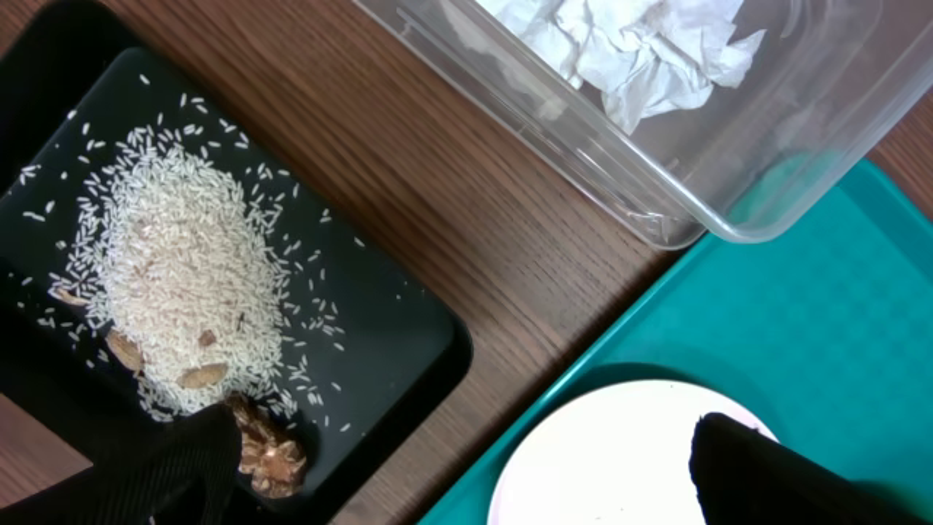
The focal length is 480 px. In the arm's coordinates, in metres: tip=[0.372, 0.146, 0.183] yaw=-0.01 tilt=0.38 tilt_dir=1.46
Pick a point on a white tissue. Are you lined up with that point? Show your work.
White tissue: at (646, 48)
Going straight down, the gripper lands at: (453, 295)
Gap right in the picture ≈ 0.093 m
Gap up in the picture ≈ 0.128 m
Picture right, in the arm's axes = (cos(yaw), sin(yaw)) = (cos(-0.01), sin(-0.01)) = (1.000, -0.010)
Picture up, in the arm's axes = (-sin(yaw), cos(yaw)) = (0.010, 1.000)
Move = gap right × picture right + gap up × picture up = 0.093 × (1.000, -0.010) + 0.128 × (0.010, 1.000) = (0.094, 0.127) m
New position = tip + move = (0.372, 0.146) + (0.094, 0.127) = (0.466, 0.273) m
Distance to move = √(0.094² + 0.127²) = 0.158 m
Lined up (within 0.02 m)? 0.158 ≥ 0.02, so no
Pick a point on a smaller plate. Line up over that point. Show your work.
Smaller plate: at (598, 468)
Going straight down, the gripper lands at: (453, 295)
Gap right in the picture ≈ 0.089 m
Gap up in the picture ≈ -0.106 m
Picture right, in the arm's axes = (cos(yaw), sin(yaw)) = (cos(-0.01), sin(-0.01)) = (1.000, -0.010)
Picture up, in the arm's axes = (-sin(yaw), cos(yaw)) = (0.010, 1.000)
Move = gap right × picture right + gap up × picture up = 0.089 × (1.000, -0.010) + (-0.106) × (0.010, 1.000) = (0.088, -0.107) m
New position = tip + move = (0.372, 0.146) + (0.088, -0.107) = (0.460, 0.039) m
Distance to move = √(0.088² + (-0.107)²) = 0.139 m
Lined up to begin with (within 0.02 m)? 0.139 ≥ 0.02, so no
